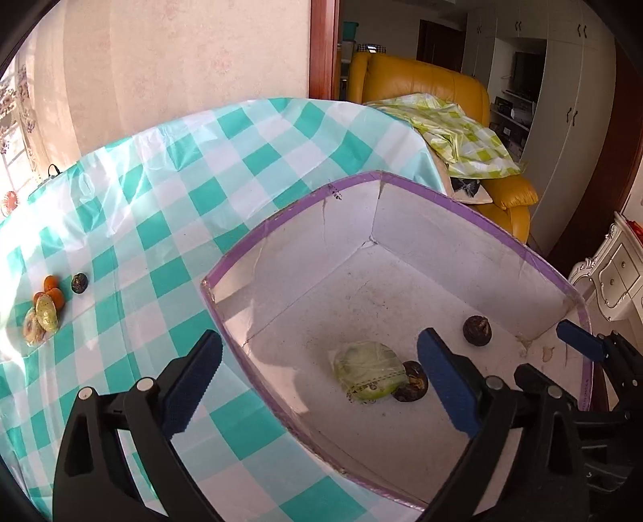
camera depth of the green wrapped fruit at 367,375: 0.190 m
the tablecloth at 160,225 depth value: 0.349 m
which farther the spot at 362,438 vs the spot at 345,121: the spot at 345,121
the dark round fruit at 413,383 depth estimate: 0.198 m
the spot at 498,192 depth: 0.794 m
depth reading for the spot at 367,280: 0.303 m
